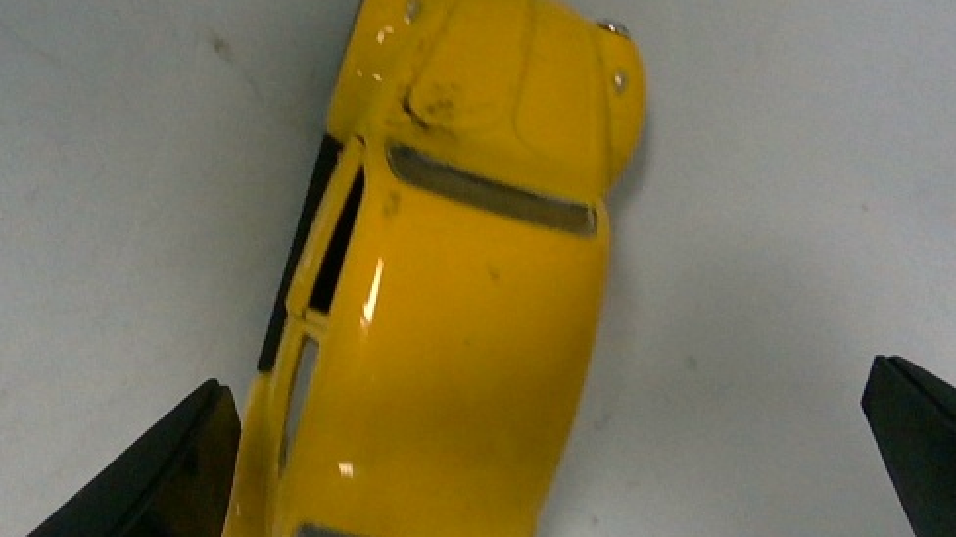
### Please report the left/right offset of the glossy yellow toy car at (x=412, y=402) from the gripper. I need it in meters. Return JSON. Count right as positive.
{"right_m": -0.013}

